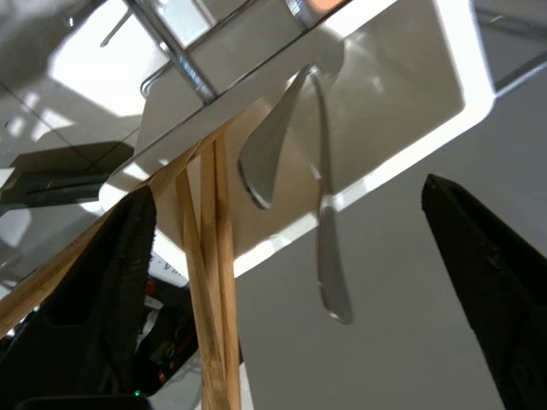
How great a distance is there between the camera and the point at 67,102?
66.6 centimetres

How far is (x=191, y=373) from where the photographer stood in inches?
28.59

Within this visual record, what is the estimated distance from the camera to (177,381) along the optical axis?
73.7 centimetres

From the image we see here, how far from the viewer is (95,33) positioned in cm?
62.7

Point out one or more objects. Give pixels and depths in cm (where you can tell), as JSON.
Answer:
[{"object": "white utensil caddy", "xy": [471, 79], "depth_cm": 16.2}, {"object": "wooden chopsticks", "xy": [215, 272]}, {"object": "silver spoon", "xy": [326, 253]}]

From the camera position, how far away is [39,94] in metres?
0.652

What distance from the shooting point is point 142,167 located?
0.542 feet

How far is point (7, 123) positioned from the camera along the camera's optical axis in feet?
2.177

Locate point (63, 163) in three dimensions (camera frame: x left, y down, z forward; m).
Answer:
(0.391, -0.077, 0.718)

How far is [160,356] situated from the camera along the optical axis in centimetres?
76.4

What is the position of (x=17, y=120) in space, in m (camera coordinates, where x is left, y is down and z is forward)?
(0.442, -0.146, 0.665)

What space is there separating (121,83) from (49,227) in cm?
28.5

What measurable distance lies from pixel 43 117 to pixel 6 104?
5.8 cm

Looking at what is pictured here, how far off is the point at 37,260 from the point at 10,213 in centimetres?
7.5

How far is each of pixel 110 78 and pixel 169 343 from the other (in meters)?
0.499
